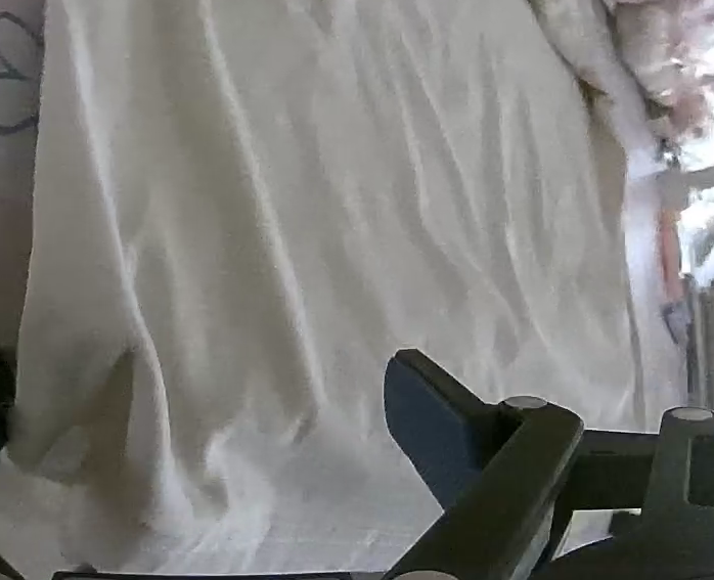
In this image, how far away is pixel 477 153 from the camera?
1.137 feet

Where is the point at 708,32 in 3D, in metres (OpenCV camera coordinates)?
(0.423, -0.277, 0.790)

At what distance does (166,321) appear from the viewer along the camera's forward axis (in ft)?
0.540

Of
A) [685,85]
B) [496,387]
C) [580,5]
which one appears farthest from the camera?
[685,85]

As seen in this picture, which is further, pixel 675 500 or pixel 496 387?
pixel 496 387

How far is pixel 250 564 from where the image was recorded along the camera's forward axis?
0.180 metres

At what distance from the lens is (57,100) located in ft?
0.470

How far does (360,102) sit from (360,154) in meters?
0.022

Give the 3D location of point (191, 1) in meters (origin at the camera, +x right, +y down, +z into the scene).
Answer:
(-0.041, -0.073, 0.181)

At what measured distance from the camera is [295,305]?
0.200 metres

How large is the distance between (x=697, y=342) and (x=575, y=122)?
42.0cm

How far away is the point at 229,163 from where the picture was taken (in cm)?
18.7

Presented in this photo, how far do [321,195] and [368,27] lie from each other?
89mm

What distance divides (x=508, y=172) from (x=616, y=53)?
0.514 meters

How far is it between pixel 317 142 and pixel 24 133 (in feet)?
0.347

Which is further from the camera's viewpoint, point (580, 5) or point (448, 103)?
point (580, 5)

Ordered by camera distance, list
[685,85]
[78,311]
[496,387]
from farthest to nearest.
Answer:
[685,85]
[496,387]
[78,311]

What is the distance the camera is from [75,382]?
0.133 meters

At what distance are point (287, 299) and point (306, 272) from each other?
0.018 meters

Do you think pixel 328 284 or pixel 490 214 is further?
pixel 490 214

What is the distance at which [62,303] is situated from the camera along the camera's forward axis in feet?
0.434

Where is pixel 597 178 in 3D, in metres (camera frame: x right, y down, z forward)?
(0.182, -0.077, 0.550)

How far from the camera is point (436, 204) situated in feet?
0.971
